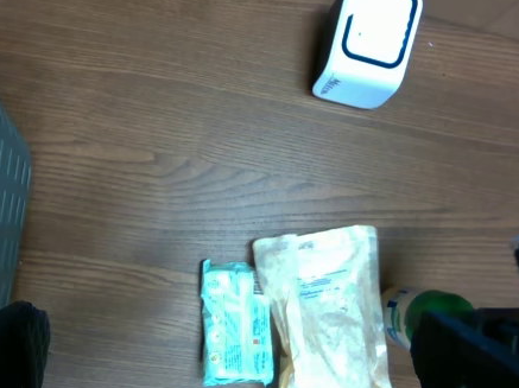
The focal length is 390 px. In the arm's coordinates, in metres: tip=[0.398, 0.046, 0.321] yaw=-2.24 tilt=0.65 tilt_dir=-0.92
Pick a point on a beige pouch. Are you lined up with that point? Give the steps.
Beige pouch: pixel (318, 266)
Where the gripper would land if lowered straight down: (168, 270)
Offset right in the picture ≈ 0.161 m
Offset up in the picture ≈ 0.006 m
Picture right, in the arm's axes = (cos(yaw), sin(yaw)) = (cos(-2.24), sin(-2.24)) = (-0.620, -0.784)
Picture up, in the arm's axes = (-sin(yaw), cos(yaw)) = (0.784, -0.620)
Move = offset right × picture right + offset up × picture up = 0.161 × (-0.620, -0.784) + 0.006 × (0.784, -0.620) = (-0.095, -0.130) m
Goal = tip + move = (0.398, 0.046) + (-0.095, -0.130) = (0.303, -0.084) m
Distance to move = √((-0.095)² + (-0.130)²) = 0.161 m
Lined up (within 0.02 m)? 0.161 ≥ 0.02, so no
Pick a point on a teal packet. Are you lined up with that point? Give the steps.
Teal packet: pixel (238, 360)
Where the gripper would land if lowered straight down: (168, 270)
Offset right in the picture ≈ 0.071 m
Offset up in the picture ≈ -0.087 m
Picture right, in the arm's axes = (cos(yaw), sin(yaw)) = (cos(-2.24), sin(-2.24)) = (-0.620, -0.784)
Picture up, in the arm's axes = (-sin(yaw), cos(yaw)) = (0.784, -0.620)
Move = offset right × picture right + offset up × picture up = 0.071 × (-0.620, -0.784) + (-0.087) × (0.784, -0.620) = (-0.112, -0.002) m
Goal = tip + move = (0.398, 0.046) + (-0.112, -0.002) = (0.286, 0.044) m
Distance to move = √((-0.112)² + (-0.002)²) = 0.112 m
Lined up (within 0.02 m)? 0.112 ≥ 0.02, so no
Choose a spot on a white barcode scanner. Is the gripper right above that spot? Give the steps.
White barcode scanner: pixel (374, 14)
Where the gripper would land if lowered straight down: (168, 270)
Offset right in the picture ≈ 0.205 m
Offset up in the picture ≈ 0.274 m
Picture right, in the arm's axes = (cos(yaw), sin(yaw)) = (cos(-2.24), sin(-2.24)) = (-0.620, -0.784)
Picture up, in the arm's axes = (-sin(yaw), cos(yaw)) = (0.784, -0.620)
Move = offset right × picture right + offset up × picture up = 0.205 × (-0.620, -0.784) + 0.274 × (0.784, -0.620) = (0.088, -0.331) m
Goal = tip + move = (0.398, 0.046) + (0.088, -0.331) = (0.486, -0.285) m
Distance to move = √(0.088² + (-0.331)²) = 0.342 m
Lined up (within 0.02 m)? 0.342 ≥ 0.02, so no
